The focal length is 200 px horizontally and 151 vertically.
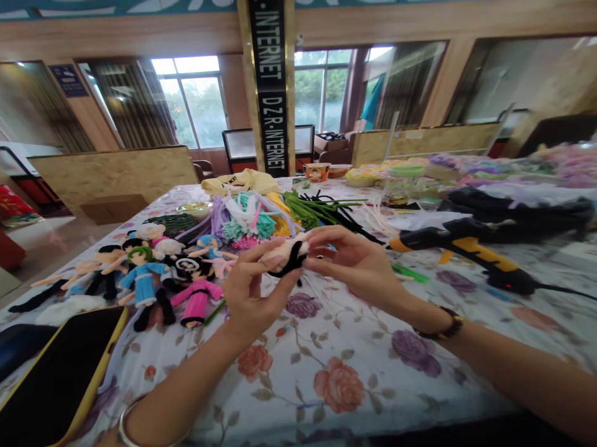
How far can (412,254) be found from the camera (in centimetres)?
43.6

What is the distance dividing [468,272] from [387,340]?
234 millimetres

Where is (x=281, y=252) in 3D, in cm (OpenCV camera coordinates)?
(-1.7, 3.8, 19.2)

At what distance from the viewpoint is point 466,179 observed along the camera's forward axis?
0.803 m

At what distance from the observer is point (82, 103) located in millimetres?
1601

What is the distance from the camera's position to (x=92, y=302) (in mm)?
259

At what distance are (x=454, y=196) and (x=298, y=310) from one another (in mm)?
490

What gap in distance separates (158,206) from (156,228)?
0.538m

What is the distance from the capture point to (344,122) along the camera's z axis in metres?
4.075

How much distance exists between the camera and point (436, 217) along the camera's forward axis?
1.549ft

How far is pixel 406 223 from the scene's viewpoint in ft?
1.745

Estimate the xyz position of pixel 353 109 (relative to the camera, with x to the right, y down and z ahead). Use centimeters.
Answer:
(94.3, -270.4, 384.3)

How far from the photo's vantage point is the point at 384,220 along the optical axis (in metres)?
0.575

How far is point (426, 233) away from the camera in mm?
369

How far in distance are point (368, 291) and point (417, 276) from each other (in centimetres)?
21.7

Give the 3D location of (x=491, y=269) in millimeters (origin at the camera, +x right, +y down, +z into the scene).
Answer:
(281, 93, 348)
